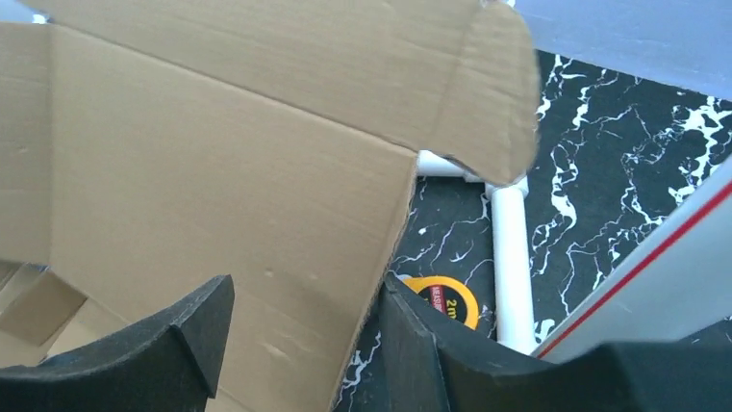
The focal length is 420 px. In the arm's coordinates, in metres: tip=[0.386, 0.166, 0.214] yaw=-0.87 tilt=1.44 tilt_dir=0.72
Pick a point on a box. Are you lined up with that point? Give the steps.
Box: pixel (187, 137)
Where the gripper would land if lowered straight down: (336, 345)
Gap right in the picture ≈ -0.070 m
Gap up in the picture ≈ 0.102 m
Picture right, in the arm's axes = (cos(yaw), sin(yaw)) = (cos(-0.87), sin(-0.87)) = (0.645, -0.764)
Picture up, in the arm's axes = (-sin(yaw), cos(yaw)) = (0.764, 0.645)
Move = gap right · picture right + gap up · picture up = -0.070 · (0.645, -0.764) + 0.102 · (0.764, 0.645) = (0.033, 0.119) m
Target = tip + move = (0.386, 0.166) + (0.033, 0.119) = (0.419, 0.285) m
Distance to move = √(0.033² + 0.119²) = 0.123 m
Lined up (within 0.02 m)? 0.123 ≥ 0.02, so no
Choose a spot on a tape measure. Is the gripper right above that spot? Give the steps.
Tape measure: pixel (441, 289)
Where the gripper would land if lowered straight down: (336, 345)
Gap right in the picture ≈ 0.067 m
Gap up in the picture ≈ 0.070 m
Picture right, in the arm's axes = (cos(yaw), sin(yaw)) = (cos(-0.87), sin(-0.87)) = (0.645, -0.764)
Picture up, in the arm's axes = (-sin(yaw), cos(yaw)) = (0.764, 0.645)
Move = gap right · picture right + gap up · picture up = 0.067 · (0.645, -0.764) + 0.070 · (0.764, 0.645) = (0.097, -0.006) m
Target = tip + move = (0.386, 0.166) + (0.097, -0.006) = (0.483, 0.160) m
Distance to move = √(0.097² + (-0.006)²) = 0.097 m
Lined up (within 0.02 m)? 0.097 ≥ 0.02, so no
